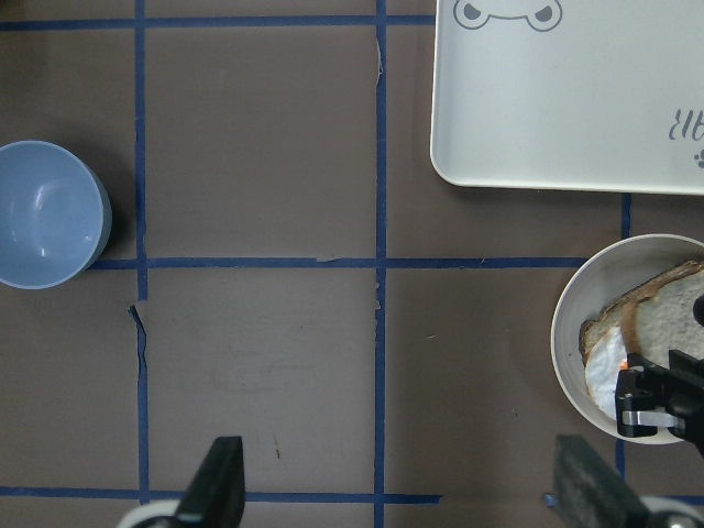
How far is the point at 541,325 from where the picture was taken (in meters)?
0.505

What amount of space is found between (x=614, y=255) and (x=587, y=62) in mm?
190

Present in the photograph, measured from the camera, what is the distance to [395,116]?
0.503 m

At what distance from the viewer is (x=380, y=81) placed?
1.648 ft

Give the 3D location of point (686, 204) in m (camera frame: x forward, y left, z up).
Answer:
(0.499, -0.325, 0.061)

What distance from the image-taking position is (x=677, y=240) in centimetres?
47.4

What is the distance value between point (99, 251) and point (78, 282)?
53 millimetres

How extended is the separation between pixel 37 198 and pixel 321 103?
11.66 inches

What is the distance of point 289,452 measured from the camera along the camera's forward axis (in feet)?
1.690

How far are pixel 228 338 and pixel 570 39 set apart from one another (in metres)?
0.447

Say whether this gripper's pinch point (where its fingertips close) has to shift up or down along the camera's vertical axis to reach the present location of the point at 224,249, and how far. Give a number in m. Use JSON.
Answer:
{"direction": "up", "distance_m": 0.074}

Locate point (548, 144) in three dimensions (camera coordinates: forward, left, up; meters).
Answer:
(0.498, -0.189, 0.119)

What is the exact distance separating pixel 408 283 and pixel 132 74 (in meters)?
0.345

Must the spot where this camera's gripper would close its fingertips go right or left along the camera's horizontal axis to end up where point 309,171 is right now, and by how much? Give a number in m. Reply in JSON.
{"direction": "left", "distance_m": 0.057}

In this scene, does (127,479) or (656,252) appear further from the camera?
(127,479)

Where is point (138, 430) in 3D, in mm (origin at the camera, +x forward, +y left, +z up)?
(519, 221, -168)

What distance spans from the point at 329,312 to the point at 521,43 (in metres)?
0.324

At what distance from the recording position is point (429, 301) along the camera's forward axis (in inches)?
19.97

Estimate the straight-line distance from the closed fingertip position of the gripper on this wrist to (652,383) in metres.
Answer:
0.291

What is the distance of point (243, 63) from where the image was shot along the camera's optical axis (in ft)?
1.658

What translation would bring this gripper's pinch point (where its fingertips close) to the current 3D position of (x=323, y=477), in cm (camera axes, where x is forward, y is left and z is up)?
(35.5, 4.4, -15.6)

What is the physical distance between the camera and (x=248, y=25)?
0.504 metres

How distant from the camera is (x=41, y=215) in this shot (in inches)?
19.94

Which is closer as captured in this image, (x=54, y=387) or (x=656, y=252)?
(x=656, y=252)
